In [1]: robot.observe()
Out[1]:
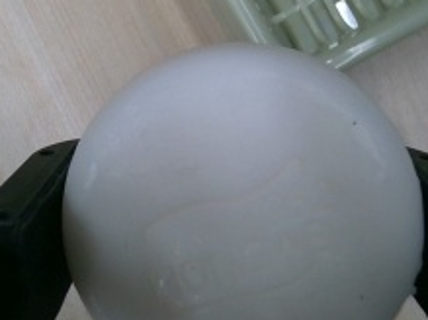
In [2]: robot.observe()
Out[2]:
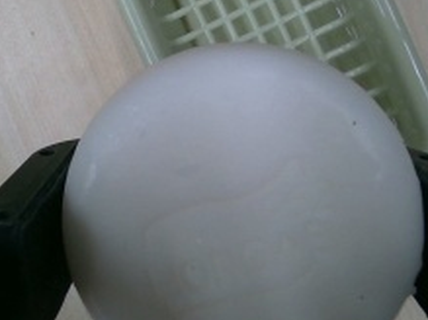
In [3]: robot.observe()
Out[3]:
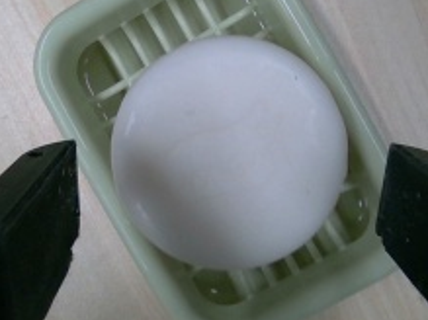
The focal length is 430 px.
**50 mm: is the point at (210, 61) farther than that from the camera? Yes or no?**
Yes.

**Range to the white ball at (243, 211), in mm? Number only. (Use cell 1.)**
69

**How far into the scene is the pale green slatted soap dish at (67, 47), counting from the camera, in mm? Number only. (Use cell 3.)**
132

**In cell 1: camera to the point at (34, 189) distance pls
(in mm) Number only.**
74

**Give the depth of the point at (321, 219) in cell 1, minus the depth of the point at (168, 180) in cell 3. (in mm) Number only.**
-43

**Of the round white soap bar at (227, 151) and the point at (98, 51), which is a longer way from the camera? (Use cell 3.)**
point at (98, 51)

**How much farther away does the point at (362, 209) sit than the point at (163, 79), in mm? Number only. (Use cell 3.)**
42

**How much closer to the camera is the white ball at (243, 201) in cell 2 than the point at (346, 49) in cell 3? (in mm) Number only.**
91

